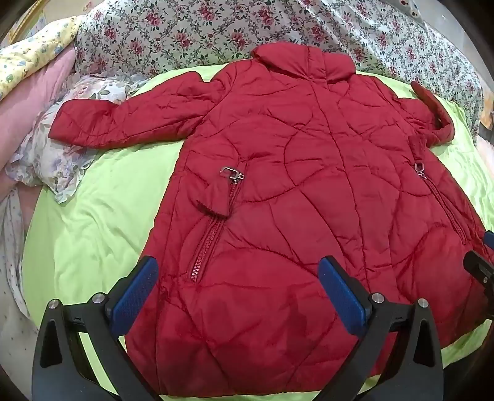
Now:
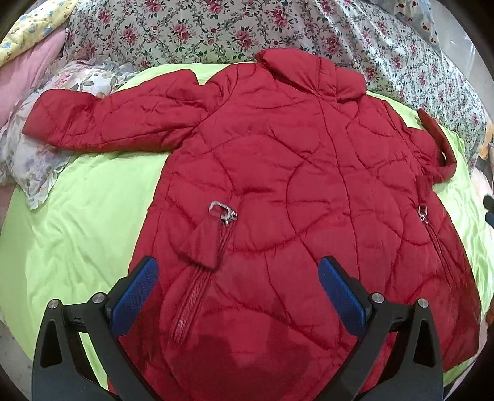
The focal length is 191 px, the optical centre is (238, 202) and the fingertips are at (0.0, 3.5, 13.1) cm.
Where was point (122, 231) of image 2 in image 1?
[147, 203]
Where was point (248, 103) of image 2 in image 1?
[247, 92]
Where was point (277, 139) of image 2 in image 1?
[273, 117]
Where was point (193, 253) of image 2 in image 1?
[208, 203]
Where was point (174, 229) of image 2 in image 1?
[192, 188]
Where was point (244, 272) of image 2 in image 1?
[253, 218]
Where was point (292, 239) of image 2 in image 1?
[291, 189]
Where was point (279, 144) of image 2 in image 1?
[276, 120]
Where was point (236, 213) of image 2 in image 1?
[243, 174]
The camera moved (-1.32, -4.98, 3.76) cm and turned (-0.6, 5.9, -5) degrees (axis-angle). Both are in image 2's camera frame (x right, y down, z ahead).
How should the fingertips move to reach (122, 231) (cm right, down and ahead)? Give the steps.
In image 1: (147, 203)
Lens distortion: too large to triangulate
Depth: about 20.7 cm
Right of the camera: about -14.6 cm
Down from the camera: about 3.7 cm
Offset = (right, down, depth) - fingertips = (-14.6, 3.7, 20.7) - (0.0, 3.5, 13.1) = (-14.6, 0.2, 7.6) cm
Between the fingers? no
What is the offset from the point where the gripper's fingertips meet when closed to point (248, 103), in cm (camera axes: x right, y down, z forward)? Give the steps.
In image 1: (247, 92)
Lens distortion: too large to triangulate
Depth: about 27.2 cm
Right of the camera: about 1.5 cm
Down from the camera: about -15.6 cm
Offset = (right, down, depth) - fingertips = (1.5, -15.6, 27.2) - (0.0, 3.5, 13.1) = (1.5, -19.1, 14.1) cm
Between the fingers? no
